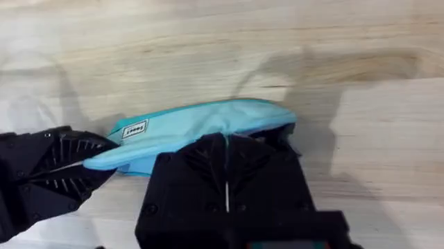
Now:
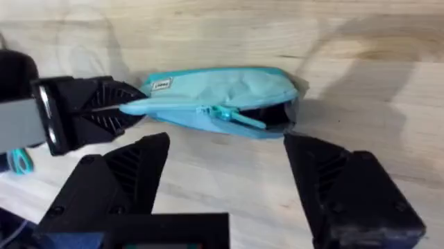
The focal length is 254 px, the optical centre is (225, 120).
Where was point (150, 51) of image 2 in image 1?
[115, 96]
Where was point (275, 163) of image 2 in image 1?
hidden
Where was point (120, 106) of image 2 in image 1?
[84, 162]
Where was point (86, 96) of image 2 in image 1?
[38, 157]
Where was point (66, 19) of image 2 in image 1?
[4, 68]
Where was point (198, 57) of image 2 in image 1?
[173, 96]
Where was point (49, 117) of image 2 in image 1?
out of view
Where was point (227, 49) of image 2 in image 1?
[207, 85]
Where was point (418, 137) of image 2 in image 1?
[421, 154]
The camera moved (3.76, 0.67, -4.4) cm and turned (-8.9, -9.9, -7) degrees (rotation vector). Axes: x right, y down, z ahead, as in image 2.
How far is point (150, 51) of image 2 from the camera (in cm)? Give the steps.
Match in image 1: (115, 96)
Lens distortion: small
With the camera's turn undone = (115, 96) rotated by (8.9, 9.9, 7) degrees = (167, 47)
Disparity in x = 167 - 150 = 17 px
Pixels from centre = 167 - 225 = -58 px
Depth = (focal length × move right - pixels from centre × move ahead) / disparity = (254 × 3.76 - (-58) × (-4.4)) / 17 = (955.04 - 255.2) / 17 = 699.84 / 17 = 41.2 cm
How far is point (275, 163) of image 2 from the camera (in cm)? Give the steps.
Match in image 1: hidden, so can't triangulate
Depth ≈ 35.8 cm
